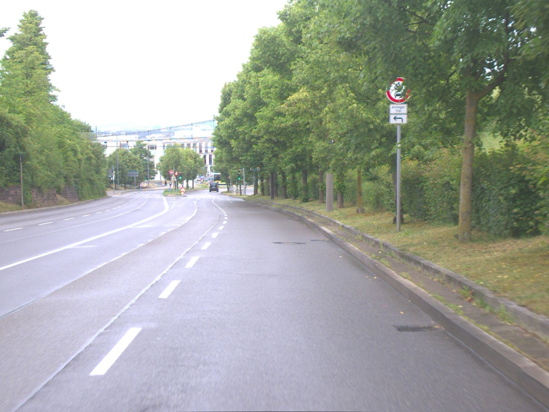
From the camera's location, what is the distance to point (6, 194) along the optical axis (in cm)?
6010

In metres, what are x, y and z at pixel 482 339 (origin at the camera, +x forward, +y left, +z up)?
(10.98, -1.94, -1.23)

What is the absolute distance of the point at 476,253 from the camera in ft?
61.9

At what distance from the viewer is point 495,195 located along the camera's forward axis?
21566 millimetres

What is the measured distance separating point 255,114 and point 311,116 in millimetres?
20594

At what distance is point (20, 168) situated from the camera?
201 ft

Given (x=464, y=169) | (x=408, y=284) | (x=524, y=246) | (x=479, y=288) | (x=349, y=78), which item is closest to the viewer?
(x=479, y=288)

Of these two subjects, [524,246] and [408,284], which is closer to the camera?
[408,284]

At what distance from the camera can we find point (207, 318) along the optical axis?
13.1 m

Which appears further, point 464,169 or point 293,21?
point 293,21

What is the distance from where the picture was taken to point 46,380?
29.6 feet

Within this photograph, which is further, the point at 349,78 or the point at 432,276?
the point at 349,78

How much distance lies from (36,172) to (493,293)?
51.0 meters

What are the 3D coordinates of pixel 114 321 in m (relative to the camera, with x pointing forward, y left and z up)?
(12.54, 1.71, -1.23)

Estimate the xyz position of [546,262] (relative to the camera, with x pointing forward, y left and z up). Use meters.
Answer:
(15.41, -3.56, -0.73)

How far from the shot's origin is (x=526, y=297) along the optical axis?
12004 millimetres

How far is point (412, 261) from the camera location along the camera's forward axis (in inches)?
790

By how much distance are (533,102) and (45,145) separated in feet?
157

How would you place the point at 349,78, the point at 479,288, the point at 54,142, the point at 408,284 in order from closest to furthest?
the point at 479,288, the point at 408,284, the point at 349,78, the point at 54,142

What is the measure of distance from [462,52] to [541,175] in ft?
8.25

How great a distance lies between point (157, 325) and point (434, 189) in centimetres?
1773

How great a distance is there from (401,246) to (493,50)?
5.20 metres

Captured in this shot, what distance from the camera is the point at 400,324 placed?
12.8m
